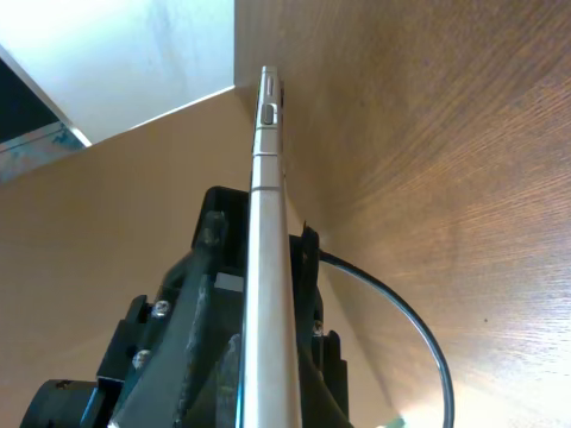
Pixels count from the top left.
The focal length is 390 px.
Input: Check which of the spot at pixel x=528, y=213 and the spot at pixel x=554, y=43 is farther from the camera.
Output: spot at pixel x=528, y=213
Input: Check which of the spot at pixel x=66, y=235 and the spot at pixel x=434, y=74 is farther from the camera.
Output: spot at pixel x=66, y=235
Input: Roughly how far is the spot at pixel x=66, y=235 from the spot at pixel x=476, y=176 in the actual scene? (in centimetres)
Output: 81.4
Input: For this image, determine the depth of the spot at pixel x=476, y=176. (in centimetres)
Output: 30.1
Input: The spot at pixel x=504, y=251 is how far from the camera? (in centimetres)
Output: 30.7
Input: distance the spot at pixel x=570, y=409 and the spot at pixel x=528, y=213
(in centimetres)
Output: 17.3
